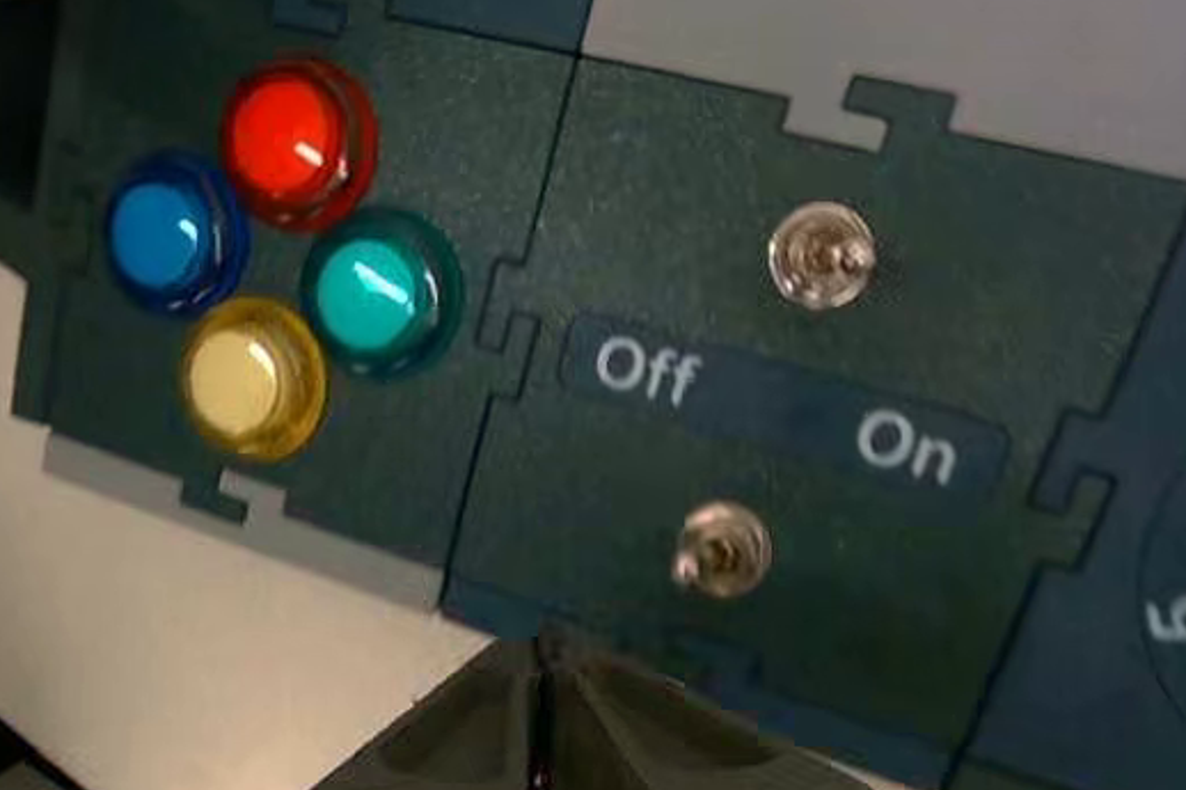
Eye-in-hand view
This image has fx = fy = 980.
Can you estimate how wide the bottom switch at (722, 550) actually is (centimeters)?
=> 1.7 cm
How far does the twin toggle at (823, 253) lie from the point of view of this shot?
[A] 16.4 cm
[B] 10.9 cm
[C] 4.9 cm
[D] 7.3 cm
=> A
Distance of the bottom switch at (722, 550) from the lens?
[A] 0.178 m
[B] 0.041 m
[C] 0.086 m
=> A
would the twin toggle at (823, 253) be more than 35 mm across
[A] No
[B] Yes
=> A
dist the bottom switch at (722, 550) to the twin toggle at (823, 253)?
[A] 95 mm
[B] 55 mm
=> B
